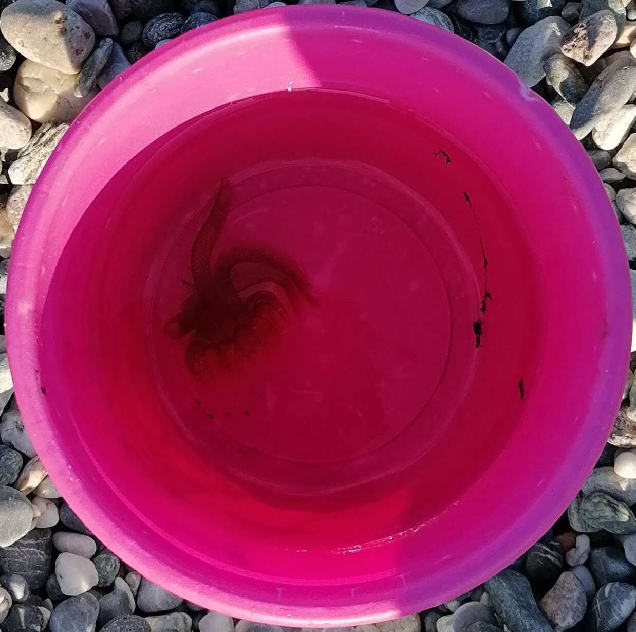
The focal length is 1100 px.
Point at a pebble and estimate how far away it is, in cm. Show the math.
Position in the image: (48, 93)
Edges: (16, 77), (80, 110)
Size in pixels = sqrt((80 - 16)^2 + (110 - 77)^2) = 72 px
Real size ≈ 4.1 cm
Distance from the camera = focal length * real size / size in pixels = 1100 * 4.1 / 72 = 62.6 cm
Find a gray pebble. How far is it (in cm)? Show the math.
Position in the image: (536, 48)
Edges: (518, 74), (559, 16)
Size in pixels = sqrt((559 - 518)^2 + (74 - 16)^2) = 71 px
Real size ≈ 4.0 cm
Distance from the camera = focal length * real size / size in pixels = 1100 * 4.0 / 71 = 62.0 cm
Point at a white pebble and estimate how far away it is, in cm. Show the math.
Position in the image: (74, 543)
Edges: (53, 538), (96, 549)
Size in pixels = sqrt((96 - 53)^2 + (549 - 538)^2) = 44 px
Real size ≈ 2.5 cm
Distance from the camera = focal length * real size / size in pixels = 1100 * 2.5 / 44 = 62.5 cm
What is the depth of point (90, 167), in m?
0.484
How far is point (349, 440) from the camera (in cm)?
61.1
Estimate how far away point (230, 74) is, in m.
0.488
